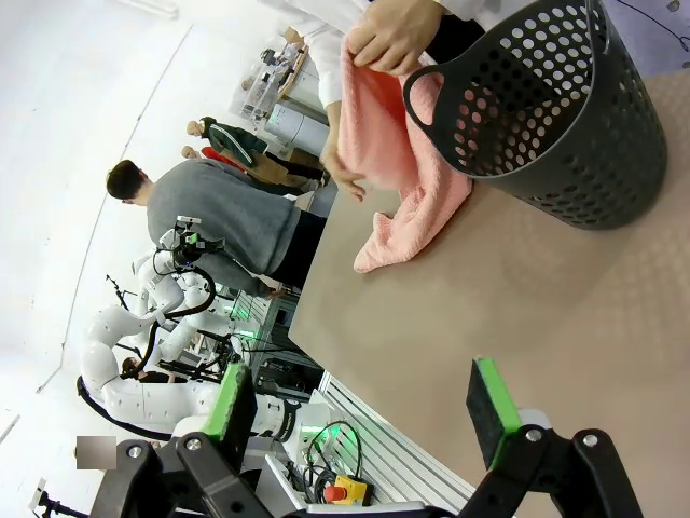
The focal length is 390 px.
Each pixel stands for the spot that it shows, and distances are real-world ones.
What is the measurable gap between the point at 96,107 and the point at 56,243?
145.0 centimetres

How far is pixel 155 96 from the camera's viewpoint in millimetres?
3470

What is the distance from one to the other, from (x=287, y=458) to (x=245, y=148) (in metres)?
2.859

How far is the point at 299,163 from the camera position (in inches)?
162.20

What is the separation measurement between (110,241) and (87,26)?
7.942 feet

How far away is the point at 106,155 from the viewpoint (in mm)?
3338

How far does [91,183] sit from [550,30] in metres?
4.115

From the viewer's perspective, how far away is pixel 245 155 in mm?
3421

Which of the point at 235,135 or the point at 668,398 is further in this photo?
the point at 235,135

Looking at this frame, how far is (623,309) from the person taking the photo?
0.355 meters

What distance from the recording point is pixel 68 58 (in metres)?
2.936

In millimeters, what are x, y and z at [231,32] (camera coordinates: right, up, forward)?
(-1310, 2650, 3758)

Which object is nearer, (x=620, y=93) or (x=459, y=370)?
(x=620, y=93)

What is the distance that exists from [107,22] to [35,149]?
1.570 meters

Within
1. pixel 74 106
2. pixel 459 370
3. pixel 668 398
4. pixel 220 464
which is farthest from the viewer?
pixel 74 106

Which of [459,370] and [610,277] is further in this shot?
[459,370]

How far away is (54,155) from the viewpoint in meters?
3.068

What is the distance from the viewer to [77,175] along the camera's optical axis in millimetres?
3216

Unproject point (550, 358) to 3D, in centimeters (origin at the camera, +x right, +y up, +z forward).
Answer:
(24.9, -11.3, 42.3)

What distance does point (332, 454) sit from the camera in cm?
101.7

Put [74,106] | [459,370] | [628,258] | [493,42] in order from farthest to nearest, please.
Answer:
[74,106]
[459,370]
[493,42]
[628,258]

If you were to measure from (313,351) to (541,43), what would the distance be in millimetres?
884

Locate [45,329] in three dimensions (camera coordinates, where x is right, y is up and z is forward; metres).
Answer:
(-3.149, -0.666, 3.188)
